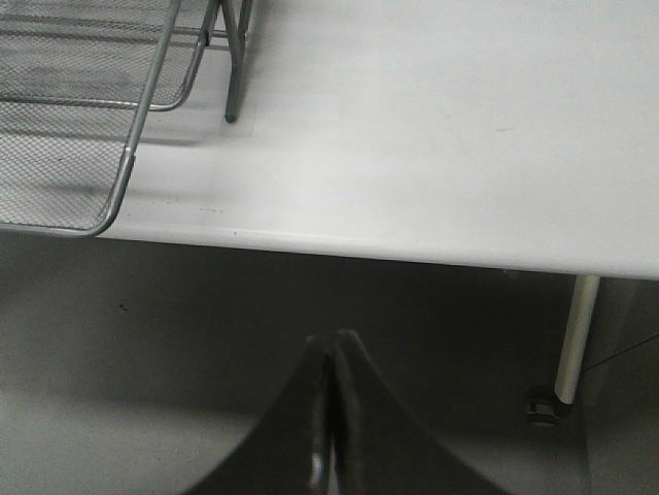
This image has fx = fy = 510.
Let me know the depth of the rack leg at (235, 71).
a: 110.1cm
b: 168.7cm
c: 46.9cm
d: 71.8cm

c

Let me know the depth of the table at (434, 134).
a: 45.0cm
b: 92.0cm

a

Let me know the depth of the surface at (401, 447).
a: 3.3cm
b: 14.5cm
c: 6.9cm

c

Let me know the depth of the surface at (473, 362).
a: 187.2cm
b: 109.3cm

b

